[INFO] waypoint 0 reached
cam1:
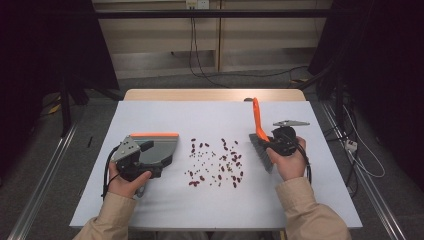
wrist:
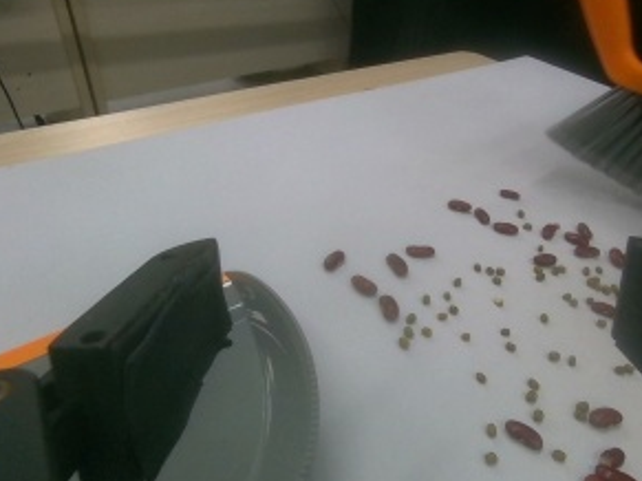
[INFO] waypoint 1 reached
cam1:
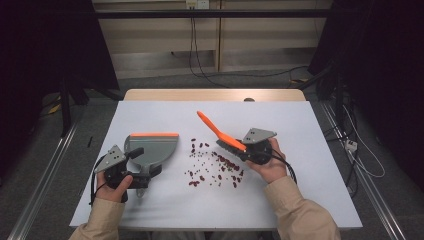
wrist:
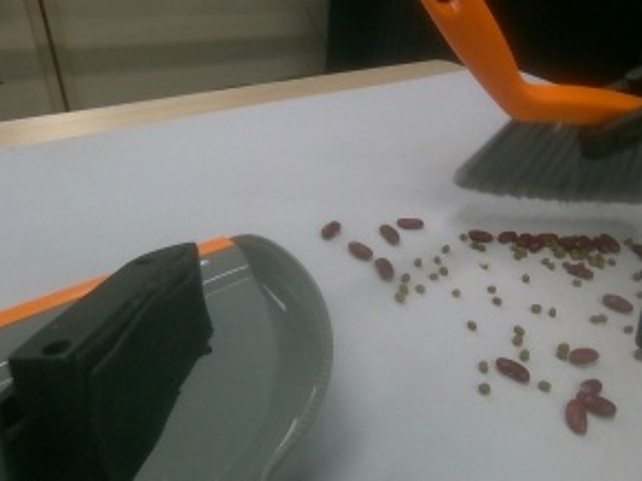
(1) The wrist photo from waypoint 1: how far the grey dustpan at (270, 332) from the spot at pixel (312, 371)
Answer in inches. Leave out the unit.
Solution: 1.2
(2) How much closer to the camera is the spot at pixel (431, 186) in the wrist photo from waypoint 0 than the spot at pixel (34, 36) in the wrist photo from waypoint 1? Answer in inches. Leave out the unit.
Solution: 36.1
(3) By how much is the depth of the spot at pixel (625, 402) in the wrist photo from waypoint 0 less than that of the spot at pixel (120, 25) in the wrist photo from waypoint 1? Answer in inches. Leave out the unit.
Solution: 46.2
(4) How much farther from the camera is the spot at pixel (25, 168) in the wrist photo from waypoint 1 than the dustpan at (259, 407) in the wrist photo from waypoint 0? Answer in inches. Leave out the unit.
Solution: 5.1
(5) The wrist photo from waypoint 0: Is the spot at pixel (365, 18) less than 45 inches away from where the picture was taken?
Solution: No.
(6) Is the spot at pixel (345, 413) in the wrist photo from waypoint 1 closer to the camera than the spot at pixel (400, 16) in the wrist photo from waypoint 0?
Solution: Yes.
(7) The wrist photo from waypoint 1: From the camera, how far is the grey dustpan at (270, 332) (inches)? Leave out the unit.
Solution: 9.0
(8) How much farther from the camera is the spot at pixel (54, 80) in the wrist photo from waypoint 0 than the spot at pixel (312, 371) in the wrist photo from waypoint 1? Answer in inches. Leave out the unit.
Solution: 43.3
